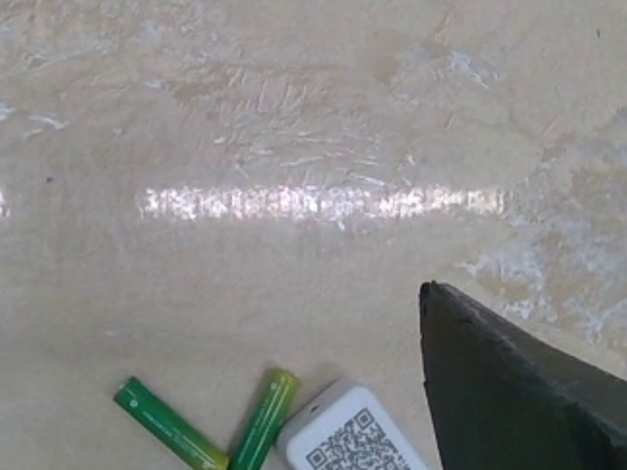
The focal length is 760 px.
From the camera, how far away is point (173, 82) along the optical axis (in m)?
0.262

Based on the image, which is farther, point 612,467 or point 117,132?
point 117,132

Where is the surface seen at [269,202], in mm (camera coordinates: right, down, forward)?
(-16, -12, 268)

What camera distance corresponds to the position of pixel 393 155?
0.282 meters

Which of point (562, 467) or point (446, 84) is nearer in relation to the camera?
point (562, 467)

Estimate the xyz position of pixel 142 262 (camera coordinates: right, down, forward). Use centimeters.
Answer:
(-5.9, 0.9, 25.5)

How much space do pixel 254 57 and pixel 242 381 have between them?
11.5 cm

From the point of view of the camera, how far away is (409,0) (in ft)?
0.946

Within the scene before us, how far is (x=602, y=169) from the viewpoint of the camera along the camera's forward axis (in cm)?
30.4

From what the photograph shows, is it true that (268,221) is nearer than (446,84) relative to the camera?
Yes

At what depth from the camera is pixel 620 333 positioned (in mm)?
300

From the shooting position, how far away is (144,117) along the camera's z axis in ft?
0.850

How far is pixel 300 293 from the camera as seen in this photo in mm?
269

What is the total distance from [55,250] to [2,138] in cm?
4.2

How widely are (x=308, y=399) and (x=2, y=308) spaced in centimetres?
10.8

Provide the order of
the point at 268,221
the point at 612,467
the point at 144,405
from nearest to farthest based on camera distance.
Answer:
the point at 612,467, the point at 144,405, the point at 268,221

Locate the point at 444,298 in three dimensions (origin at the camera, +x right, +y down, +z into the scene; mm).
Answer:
(23, 11, 138)

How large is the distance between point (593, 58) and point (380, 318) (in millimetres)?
137

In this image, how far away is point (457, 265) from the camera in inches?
11.22

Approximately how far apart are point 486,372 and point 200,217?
164mm

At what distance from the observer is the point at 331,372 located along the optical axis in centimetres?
27.0

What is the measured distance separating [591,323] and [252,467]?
5.47 inches

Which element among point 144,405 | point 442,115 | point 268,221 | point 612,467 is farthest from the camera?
point 442,115
